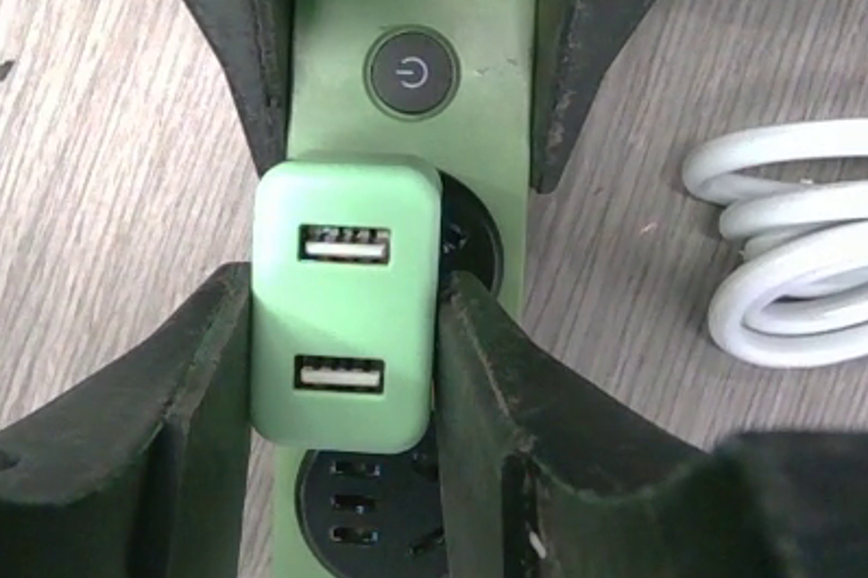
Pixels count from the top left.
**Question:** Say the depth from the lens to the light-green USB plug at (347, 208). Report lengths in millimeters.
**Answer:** The light-green USB plug at (347, 208) sits about 128 mm away.

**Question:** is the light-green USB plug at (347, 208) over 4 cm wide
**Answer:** nope

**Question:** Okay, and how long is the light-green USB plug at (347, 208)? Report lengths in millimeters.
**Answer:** Looks like 40 mm.

